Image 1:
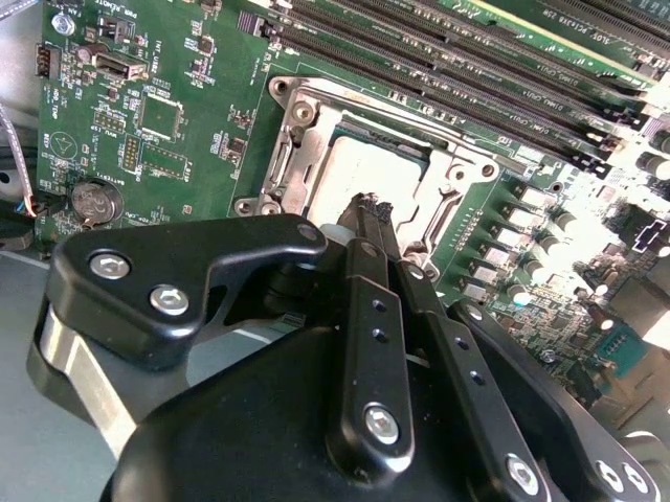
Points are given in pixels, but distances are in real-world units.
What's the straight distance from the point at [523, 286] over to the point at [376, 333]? Around 146 mm, point to point.
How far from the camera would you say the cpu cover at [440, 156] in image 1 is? Roughly 170 mm from the viewpoint.
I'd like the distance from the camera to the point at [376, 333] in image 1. It's 85 mm away.
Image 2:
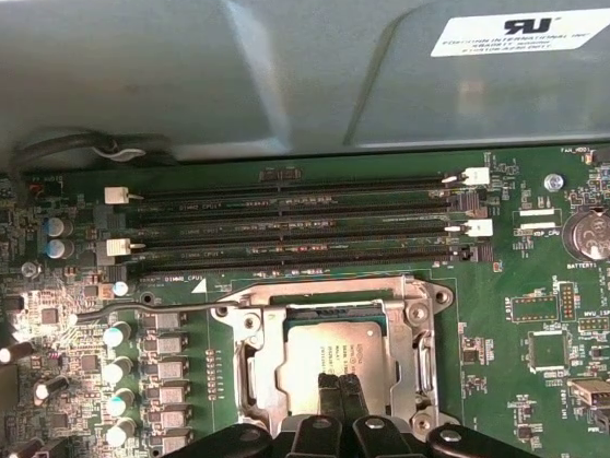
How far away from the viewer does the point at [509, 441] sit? That's 184 mm.
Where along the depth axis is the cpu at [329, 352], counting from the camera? That's 177 mm.
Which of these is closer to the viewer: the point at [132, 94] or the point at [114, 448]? It's the point at [132, 94].
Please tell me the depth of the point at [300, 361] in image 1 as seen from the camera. Roughly 78 mm from the viewpoint.
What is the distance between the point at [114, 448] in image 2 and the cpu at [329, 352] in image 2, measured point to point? Estimated: 102 mm.
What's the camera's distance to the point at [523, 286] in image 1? 203 mm, roughly.
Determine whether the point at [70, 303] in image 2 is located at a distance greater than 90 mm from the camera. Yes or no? yes
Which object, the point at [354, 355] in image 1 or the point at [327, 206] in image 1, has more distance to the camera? It would be the point at [327, 206] in image 1.
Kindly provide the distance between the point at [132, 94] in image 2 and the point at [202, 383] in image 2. Approximately 125 mm.
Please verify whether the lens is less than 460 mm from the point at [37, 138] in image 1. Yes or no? yes
